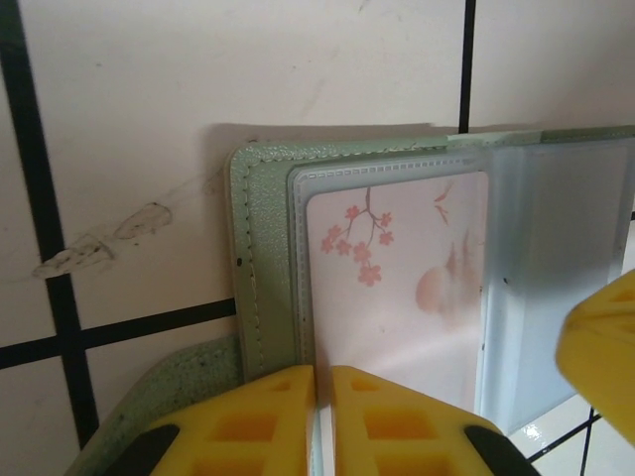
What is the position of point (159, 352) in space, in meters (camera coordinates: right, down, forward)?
(-0.032, 0.023, 0.080)

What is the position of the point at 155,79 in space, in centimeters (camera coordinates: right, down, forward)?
(-2.9, -2.9, 6.9)

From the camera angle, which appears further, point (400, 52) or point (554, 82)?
point (554, 82)

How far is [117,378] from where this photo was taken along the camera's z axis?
0.251 ft

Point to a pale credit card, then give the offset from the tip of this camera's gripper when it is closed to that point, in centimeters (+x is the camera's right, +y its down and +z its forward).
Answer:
(397, 288), offset (1.9, -2.2, 0.4)

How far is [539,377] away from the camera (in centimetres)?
14.0

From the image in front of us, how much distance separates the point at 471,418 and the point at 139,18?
8.9 cm

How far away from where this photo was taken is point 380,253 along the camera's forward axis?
0.308ft

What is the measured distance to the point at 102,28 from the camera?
6.4cm

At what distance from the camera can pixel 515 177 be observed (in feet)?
0.374

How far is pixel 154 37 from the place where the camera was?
0.223ft

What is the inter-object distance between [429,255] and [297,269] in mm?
37

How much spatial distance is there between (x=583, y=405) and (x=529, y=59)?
157 mm

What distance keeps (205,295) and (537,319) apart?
0.111 metres

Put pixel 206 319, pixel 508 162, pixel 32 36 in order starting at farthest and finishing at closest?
pixel 508 162, pixel 206 319, pixel 32 36

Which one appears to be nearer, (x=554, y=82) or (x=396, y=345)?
(x=396, y=345)

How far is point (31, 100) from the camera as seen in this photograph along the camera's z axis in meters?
0.062

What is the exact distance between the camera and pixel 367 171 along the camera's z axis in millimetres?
89
